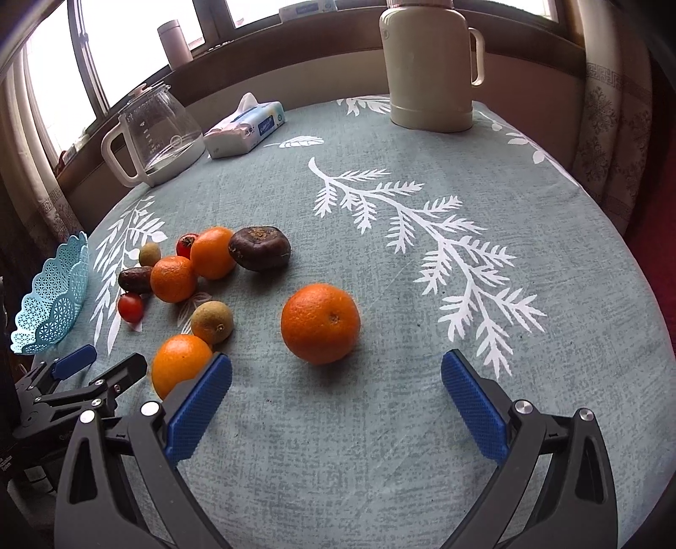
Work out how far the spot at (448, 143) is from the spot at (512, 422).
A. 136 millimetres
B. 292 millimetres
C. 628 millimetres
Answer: B
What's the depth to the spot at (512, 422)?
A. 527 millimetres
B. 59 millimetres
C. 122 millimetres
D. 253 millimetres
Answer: B
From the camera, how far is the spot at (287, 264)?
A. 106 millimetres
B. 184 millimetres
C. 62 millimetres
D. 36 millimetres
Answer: B
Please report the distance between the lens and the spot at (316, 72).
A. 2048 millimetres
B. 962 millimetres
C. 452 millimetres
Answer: C
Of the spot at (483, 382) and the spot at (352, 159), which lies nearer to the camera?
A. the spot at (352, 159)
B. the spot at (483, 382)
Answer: B
